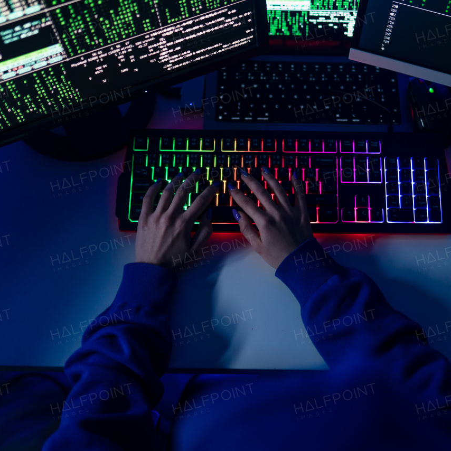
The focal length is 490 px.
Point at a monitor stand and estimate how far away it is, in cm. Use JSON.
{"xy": [94, 132], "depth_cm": 68.5}
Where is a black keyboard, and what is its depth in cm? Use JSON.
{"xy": [324, 172], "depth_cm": 66.3}
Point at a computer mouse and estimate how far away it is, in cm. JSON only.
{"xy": [433, 109], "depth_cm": 70.4}
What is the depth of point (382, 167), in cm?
66.8
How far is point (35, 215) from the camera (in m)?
0.66
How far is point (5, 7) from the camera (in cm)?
49.0
